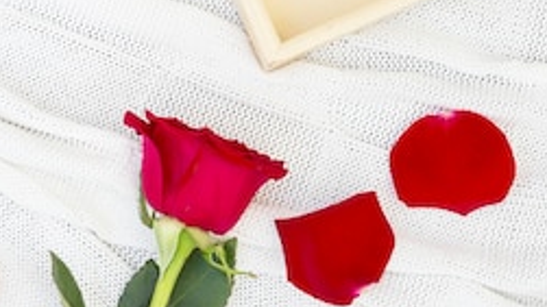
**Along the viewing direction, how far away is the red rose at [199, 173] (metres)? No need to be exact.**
1.04 m

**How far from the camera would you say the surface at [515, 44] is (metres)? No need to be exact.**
1.13 m

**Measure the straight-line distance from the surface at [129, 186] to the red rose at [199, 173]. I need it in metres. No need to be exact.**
0.07 m

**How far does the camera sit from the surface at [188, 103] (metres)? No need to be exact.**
1.12 m

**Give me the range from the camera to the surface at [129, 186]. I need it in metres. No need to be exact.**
1.11 m

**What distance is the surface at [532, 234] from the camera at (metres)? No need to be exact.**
1.12 m

